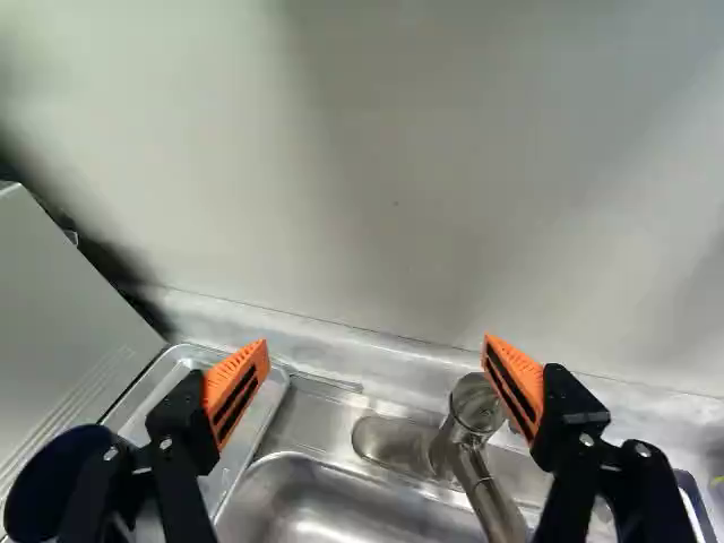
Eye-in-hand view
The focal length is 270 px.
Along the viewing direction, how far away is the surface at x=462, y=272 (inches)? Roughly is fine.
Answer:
11 inches.
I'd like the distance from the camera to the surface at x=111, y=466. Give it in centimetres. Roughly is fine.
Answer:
Close to 9 centimetres.
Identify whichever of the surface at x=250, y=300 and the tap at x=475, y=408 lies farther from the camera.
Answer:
The surface at x=250, y=300, by depth.
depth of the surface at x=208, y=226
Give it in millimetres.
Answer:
Its depth is about 335 millimetres.
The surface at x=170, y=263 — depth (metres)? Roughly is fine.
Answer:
About 0.41 metres.
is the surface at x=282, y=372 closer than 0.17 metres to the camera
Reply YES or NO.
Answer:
NO
